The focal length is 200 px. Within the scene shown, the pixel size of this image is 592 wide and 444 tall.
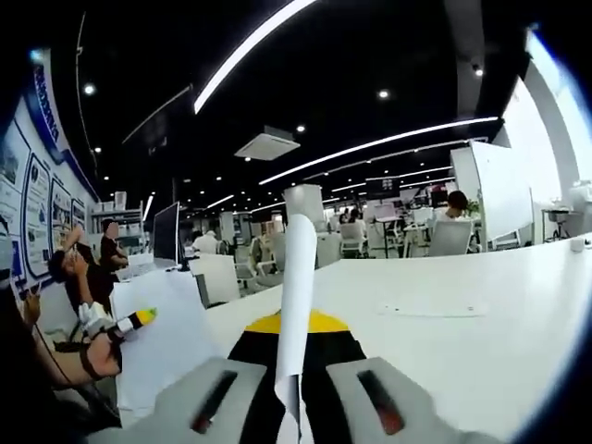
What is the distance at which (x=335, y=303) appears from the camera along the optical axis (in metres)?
0.537

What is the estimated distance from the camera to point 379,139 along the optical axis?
3645 mm

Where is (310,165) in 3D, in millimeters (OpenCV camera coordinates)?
(349, -1488, 4693)

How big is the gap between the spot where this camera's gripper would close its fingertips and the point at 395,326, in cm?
33.6

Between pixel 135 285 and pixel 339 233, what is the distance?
3700mm

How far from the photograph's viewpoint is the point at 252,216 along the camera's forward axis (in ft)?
16.370

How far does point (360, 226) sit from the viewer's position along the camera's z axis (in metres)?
3.590

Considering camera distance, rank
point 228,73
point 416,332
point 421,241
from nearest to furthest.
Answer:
point 416,332, point 228,73, point 421,241

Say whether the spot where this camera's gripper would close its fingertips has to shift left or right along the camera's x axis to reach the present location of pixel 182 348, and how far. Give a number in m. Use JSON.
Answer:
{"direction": "left", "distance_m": 0.213}

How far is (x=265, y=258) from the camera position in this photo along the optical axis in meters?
2.725

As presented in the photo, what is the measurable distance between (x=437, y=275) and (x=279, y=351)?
2.400 feet

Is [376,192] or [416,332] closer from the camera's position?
[416,332]

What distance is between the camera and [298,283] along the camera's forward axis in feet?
0.256

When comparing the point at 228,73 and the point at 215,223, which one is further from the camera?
the point at 215,223

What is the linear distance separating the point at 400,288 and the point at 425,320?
23.2 cm

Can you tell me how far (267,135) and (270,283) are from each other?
90.76 inches

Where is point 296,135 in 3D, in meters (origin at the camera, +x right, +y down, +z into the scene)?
(0.003, -1.773, 3.589)

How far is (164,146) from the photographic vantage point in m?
0.640

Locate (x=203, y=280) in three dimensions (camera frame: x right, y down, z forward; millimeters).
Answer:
(-1006, 602, 1878)

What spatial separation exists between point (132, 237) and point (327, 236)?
4.343 meters

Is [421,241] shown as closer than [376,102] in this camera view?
No

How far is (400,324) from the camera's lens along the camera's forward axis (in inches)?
13.50

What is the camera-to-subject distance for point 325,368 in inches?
2.37

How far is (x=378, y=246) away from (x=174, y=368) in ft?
14.185

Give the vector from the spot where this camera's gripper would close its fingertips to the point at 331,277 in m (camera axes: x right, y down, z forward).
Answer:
(0.143, 0.177, 0.697)

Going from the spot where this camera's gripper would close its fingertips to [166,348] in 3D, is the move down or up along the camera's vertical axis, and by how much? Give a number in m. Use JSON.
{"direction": "down", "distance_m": 0.166}

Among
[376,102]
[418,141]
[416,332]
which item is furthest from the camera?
[418,141]
